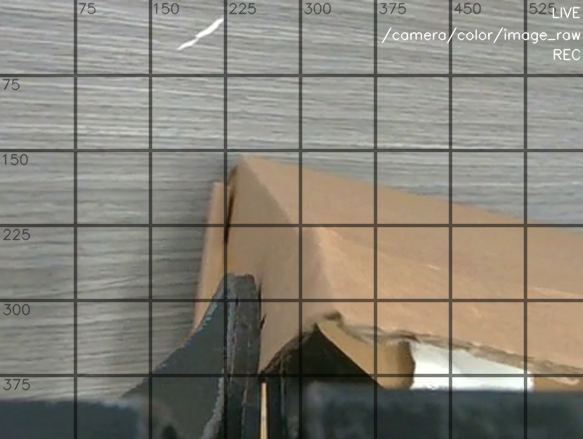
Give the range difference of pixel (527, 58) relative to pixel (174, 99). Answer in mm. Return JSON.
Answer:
{"result_mm": 67}
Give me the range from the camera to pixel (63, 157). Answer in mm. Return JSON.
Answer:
{"result_mm": 230}
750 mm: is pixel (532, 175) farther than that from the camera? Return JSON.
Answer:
{"result": false}
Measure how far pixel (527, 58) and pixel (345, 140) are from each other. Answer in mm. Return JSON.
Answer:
{"result_mm": 112}
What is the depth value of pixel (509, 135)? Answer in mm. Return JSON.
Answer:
{"result_mm": 302}
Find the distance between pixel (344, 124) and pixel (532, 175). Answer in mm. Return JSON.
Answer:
{"result_mm": 97}
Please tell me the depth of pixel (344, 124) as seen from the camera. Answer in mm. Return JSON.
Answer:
{"result_mm": 272}
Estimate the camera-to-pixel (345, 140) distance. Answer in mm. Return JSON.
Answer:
{"result_mm": 271}
